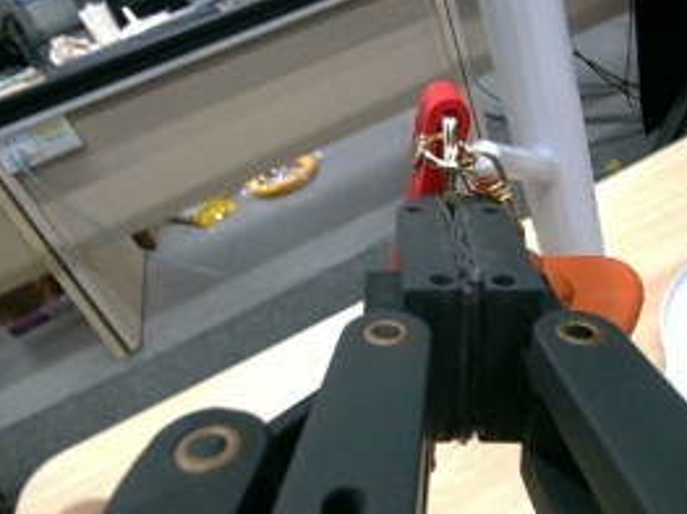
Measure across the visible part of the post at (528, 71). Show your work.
Real size ≈ 1.9 cm
Edge pixels: (498, 77), (573, 64)
Apparent size = sqrt((573 - 498)^2 + (77 - 64)^2) = 76 px
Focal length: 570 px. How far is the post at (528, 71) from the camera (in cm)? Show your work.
Depth = focal length * real size / apparent size = 570 * 1.9 / 76 = 14.2 cm
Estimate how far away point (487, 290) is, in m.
0.081
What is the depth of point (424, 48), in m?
1.616
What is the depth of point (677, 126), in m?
1.398
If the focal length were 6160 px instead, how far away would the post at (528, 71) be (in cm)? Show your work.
Depth = focal length * real size / apparent size = 6160 * 1.9 / 76 = 154.0 cm
